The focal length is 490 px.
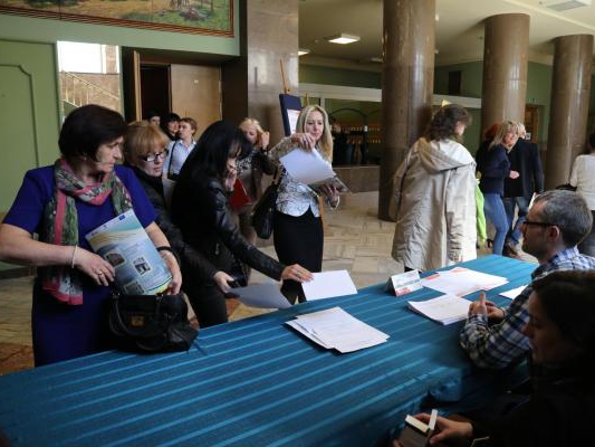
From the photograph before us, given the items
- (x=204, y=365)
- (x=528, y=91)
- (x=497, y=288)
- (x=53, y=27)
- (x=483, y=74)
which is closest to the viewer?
(x=204, y=365)

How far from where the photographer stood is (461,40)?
12.7 meters

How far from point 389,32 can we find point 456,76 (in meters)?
9.13

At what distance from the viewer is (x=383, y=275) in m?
5.30

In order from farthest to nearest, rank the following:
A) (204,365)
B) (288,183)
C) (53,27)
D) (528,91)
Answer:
(528,91) → (53,27) → (288,183) → (204,365)

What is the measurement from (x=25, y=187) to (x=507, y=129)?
189 inches

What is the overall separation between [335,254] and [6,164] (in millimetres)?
3923

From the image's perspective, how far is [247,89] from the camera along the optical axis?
22.1ft

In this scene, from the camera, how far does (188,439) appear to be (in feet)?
3.86

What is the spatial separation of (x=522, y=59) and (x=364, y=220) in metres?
4.71

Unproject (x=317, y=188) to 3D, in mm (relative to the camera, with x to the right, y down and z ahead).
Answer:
(134, -236, 3257)

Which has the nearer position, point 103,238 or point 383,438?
point 383,438

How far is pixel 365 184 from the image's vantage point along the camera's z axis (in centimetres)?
1149

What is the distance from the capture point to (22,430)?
1.20m

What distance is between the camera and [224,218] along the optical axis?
2217 mm

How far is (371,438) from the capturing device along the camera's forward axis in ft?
4.16

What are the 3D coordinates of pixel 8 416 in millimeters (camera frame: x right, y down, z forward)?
(-754, 502, 1258)

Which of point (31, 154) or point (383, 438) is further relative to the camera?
point (31, 154)

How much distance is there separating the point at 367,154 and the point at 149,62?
8836 mm

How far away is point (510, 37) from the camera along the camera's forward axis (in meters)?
9.63

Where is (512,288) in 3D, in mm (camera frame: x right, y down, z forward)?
(1052, 319, 2384)

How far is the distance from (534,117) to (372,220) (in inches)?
460

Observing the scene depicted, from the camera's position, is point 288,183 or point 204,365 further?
point 288,183
